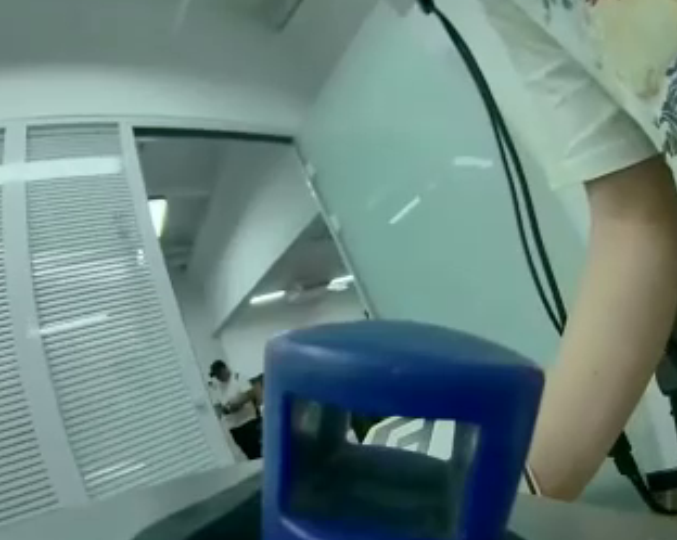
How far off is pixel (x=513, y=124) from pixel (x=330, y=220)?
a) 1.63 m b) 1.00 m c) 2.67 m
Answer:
b) 1.00 m
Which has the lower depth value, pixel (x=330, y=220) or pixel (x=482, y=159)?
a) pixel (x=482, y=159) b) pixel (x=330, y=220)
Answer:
a) pixel (x=482, y=159)
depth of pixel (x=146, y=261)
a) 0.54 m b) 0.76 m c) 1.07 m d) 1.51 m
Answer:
c) 1.07 m
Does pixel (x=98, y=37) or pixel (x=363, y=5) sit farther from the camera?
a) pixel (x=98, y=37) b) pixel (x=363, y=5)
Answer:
b) pixel (x=363, y=5)
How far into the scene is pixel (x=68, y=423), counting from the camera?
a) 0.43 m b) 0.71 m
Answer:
b) 0.71 m
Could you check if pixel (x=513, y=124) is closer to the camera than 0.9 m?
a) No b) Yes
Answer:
a) No
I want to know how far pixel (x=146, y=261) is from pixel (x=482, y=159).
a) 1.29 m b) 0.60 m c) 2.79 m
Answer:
a) 1.29 m
